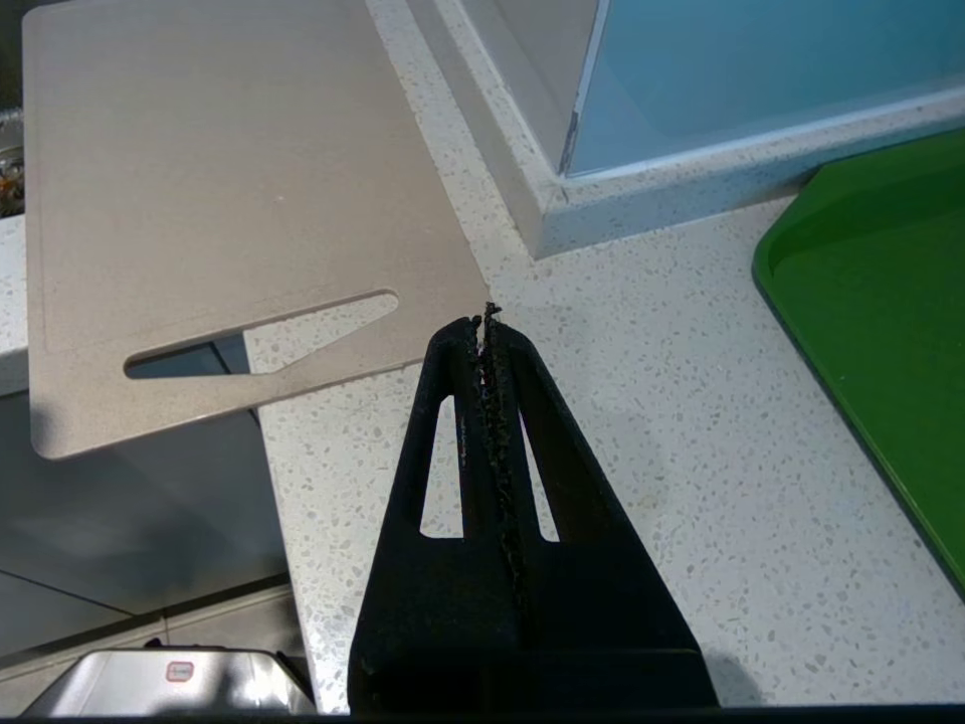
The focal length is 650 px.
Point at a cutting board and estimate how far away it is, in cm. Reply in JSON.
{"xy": [238, 207], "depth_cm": 38.4}
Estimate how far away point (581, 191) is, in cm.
33.3
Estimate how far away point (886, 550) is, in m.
0.290
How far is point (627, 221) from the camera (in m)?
0.357
